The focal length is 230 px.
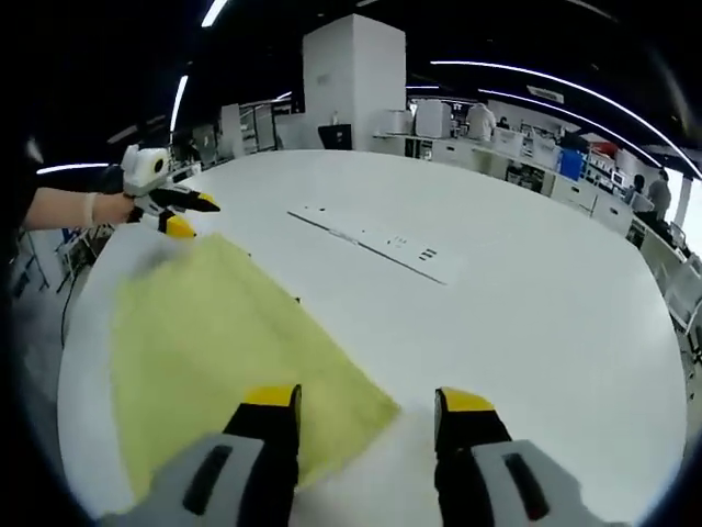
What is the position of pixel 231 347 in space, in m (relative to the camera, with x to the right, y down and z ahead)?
(-0.107, 0.055, 0.160)

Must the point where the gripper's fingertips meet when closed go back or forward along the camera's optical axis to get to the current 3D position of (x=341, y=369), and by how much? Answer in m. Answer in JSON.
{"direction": "forward", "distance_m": 0.021}

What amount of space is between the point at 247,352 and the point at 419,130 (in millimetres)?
2426

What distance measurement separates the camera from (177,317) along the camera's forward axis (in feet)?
0.60

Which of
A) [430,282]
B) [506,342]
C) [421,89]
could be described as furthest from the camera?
[421,89]

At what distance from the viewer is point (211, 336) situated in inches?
6.56

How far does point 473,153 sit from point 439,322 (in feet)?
6.99

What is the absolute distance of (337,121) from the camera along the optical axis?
2.31 meters

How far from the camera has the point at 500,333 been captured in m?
0.17

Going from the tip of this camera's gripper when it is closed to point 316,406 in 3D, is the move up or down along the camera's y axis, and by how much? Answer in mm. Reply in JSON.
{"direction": "down", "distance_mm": 24}

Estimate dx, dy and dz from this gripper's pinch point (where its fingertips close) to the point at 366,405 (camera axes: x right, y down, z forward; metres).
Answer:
(-0.010, 0.023, 0.000)

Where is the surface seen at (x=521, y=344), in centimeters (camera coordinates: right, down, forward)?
(13.4, 5.6, 15.9)

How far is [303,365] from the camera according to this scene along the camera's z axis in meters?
0.15

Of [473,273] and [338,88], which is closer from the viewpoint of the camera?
[473,273]

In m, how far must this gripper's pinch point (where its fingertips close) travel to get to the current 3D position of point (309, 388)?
0.05

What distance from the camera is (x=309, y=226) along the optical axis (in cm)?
33.6

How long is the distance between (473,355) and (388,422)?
0.08 metres

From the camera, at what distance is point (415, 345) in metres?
0.17

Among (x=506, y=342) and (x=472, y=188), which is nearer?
(x=506, y=342)

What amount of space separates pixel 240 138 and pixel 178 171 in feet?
6.45

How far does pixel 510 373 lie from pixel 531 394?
0.084ft

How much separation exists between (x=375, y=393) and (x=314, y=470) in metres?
0.06

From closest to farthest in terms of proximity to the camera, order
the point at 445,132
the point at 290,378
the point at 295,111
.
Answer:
the point at 290,378, the point at 445,132, the point at 295,111

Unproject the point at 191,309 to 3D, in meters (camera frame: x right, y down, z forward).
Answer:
(-0.181, 0.031, 0.192)

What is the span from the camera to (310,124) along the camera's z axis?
2619mm

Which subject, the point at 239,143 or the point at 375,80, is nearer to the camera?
the point at 375,80

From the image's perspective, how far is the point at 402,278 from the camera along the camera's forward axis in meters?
0.23
